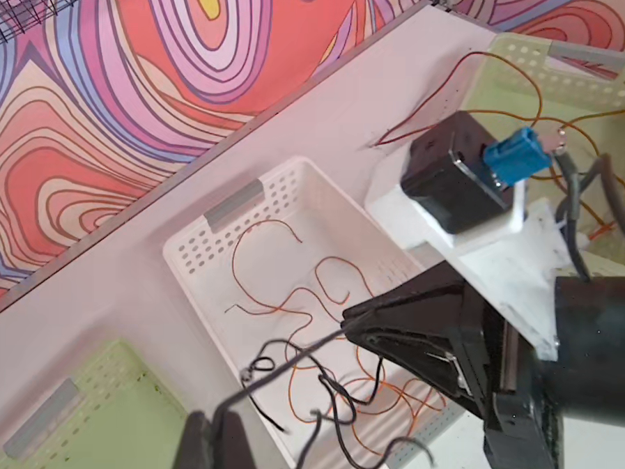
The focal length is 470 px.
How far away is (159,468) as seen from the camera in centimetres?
48.2

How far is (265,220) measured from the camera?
61.6 centimetres

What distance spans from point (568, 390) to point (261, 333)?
0.363 m

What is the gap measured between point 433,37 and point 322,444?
2.054 ft

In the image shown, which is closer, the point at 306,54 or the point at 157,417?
the point at 157,417

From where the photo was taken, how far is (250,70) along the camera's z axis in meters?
0.699

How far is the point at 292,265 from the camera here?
595 mm

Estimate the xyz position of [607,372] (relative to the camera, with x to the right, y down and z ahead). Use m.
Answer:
(0.111, 0.048, 0.222)

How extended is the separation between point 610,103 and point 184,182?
1.891 ft

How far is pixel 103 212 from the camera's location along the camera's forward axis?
2.132 ft

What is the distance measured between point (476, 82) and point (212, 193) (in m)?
0.373

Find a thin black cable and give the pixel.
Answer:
(303,349)

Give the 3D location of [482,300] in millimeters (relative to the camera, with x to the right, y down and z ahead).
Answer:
(73, 26, 239)

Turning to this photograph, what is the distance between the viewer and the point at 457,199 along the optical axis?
0.624 feet

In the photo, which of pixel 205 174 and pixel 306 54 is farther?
pixel 306 54

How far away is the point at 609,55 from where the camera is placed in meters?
0.649

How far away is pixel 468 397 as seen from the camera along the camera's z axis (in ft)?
0.872

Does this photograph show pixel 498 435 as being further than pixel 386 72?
No
